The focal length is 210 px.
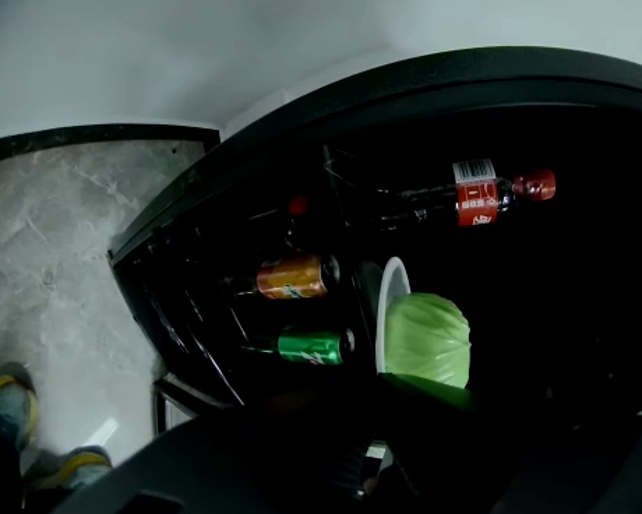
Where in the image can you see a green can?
[310,348]

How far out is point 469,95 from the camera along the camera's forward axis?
60 millimetres

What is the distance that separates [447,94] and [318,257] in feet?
0.568

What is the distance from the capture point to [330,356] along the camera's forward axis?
21.7 cm

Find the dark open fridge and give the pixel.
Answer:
(593, 271)

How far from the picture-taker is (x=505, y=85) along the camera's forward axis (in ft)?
0.168

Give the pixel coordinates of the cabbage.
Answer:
(429, 340)

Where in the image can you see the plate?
(390, 296)

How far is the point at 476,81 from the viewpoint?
57mm

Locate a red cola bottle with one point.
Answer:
(489, 193)

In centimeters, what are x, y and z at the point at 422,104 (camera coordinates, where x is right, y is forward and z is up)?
(3.9, 7.0, 6.6)

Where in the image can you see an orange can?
(292, 277)

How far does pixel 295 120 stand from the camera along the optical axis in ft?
0.315

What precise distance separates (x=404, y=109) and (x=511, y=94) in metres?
0.048

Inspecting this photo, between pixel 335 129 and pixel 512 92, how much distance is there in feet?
0.263

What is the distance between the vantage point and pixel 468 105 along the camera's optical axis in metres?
0.062

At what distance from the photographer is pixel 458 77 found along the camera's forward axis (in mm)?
59

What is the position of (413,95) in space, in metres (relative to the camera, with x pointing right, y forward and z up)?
(0.036, 0.071, 0.069)

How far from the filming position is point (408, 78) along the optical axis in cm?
6.8
